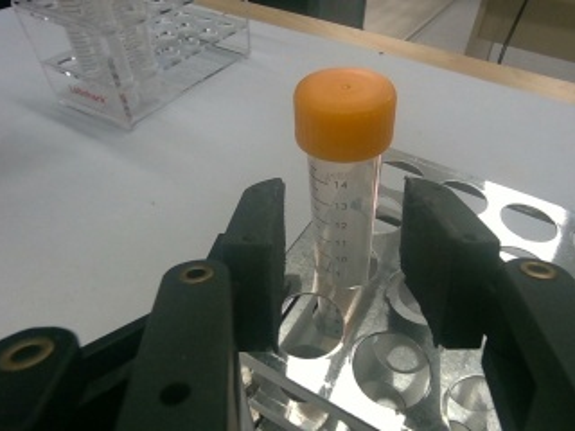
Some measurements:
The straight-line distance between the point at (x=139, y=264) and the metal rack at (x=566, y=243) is 189 mm.
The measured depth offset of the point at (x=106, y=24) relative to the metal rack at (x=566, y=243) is 131 mm.
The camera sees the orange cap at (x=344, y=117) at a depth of 72 mm.
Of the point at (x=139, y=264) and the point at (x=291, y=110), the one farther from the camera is the point at (x=291, y=110).
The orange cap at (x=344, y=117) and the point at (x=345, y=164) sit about 11 mm from each other.
